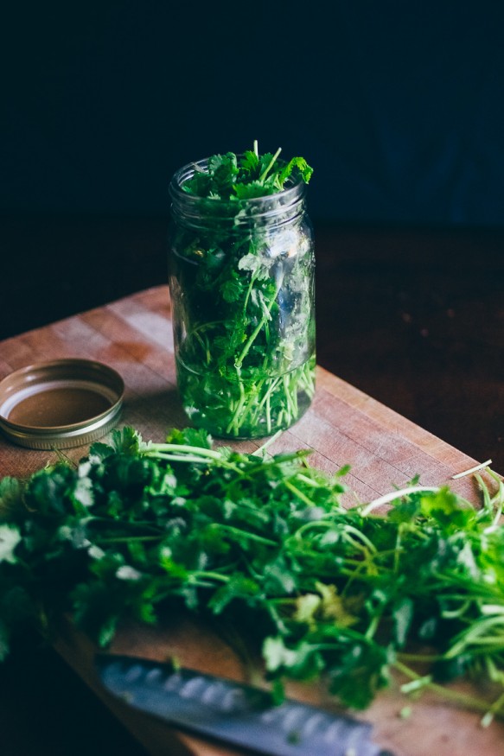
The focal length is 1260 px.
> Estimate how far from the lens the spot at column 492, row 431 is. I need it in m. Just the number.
0.882
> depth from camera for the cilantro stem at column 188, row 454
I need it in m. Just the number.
0.728
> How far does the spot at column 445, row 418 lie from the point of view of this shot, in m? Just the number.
0.903
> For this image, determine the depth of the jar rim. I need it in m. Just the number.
0.719
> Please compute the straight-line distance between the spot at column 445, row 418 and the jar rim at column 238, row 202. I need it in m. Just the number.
0.269
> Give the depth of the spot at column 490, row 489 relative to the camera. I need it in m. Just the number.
0.739
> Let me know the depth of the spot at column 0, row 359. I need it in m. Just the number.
0.879
